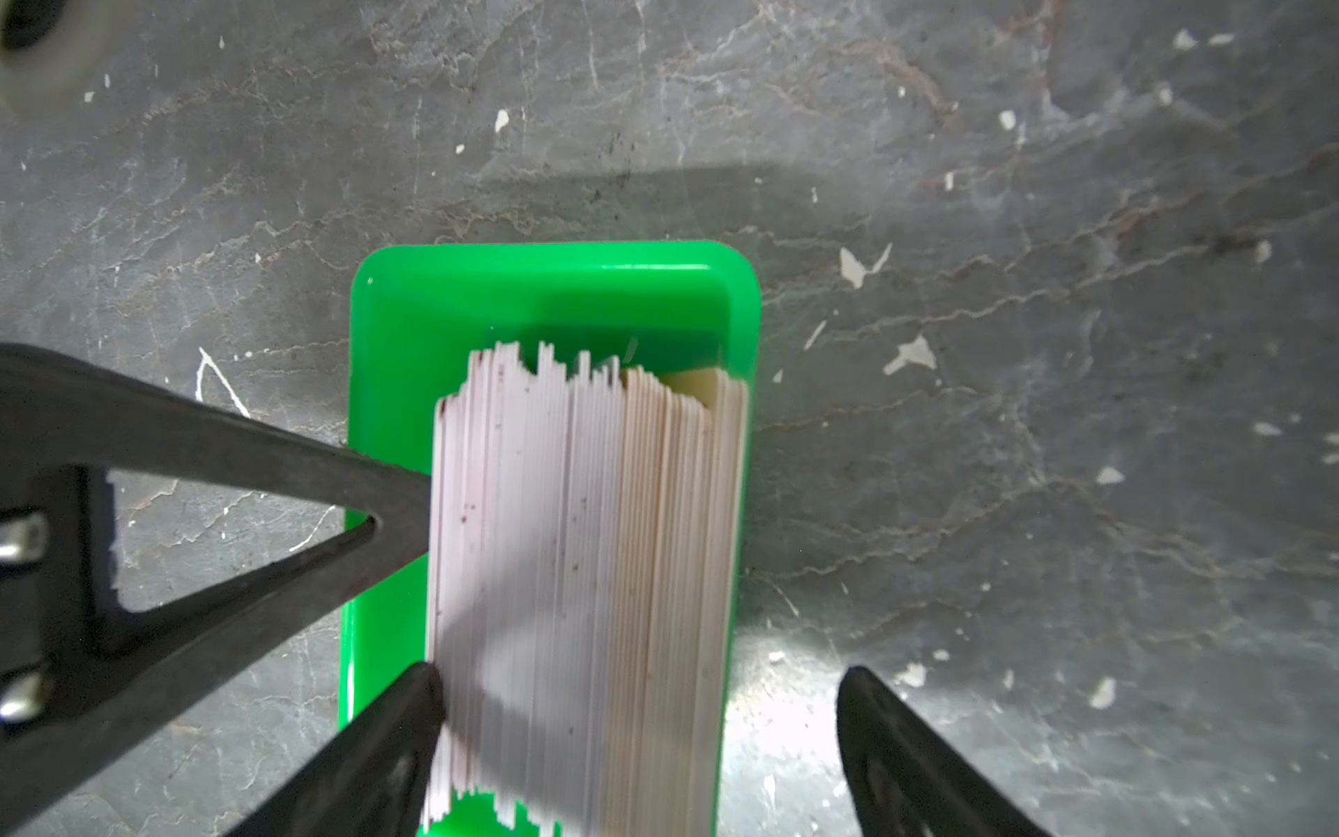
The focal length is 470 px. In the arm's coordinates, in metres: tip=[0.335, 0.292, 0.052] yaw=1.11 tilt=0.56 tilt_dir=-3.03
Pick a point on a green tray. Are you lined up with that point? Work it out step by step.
Green tray: at (439, 306)
Where the gripper would land: (681, 608)
Gap right in the image ≈ -0.057 m
Gap up in the image ≈ 0.078 m
Image right, in the arm's axes = (cos(yaw), sin(yaw)) = (cos(1.11), sin(1.11)) = (0.445, 0.896)
Image up, in the arm's axes = (-sin(yaw), cos(yaw)) = (-0.896, 0.445)
Move = gap right × image right + gap up × image up = -0.057 × (0.445, 0.896) + 0.078 × (-0.896, 0.445) = (-0.095, -0.016) m
Target = tip + move = (0.335, 0.292) + (-0.095, -0.016) = (0.240, 0.276) m
Length of the move = √((-0.095)² + (-0.016)²) = 0.096 m
Lined up (within 0.02 m)? 0.096 ≥ 0.02, so no
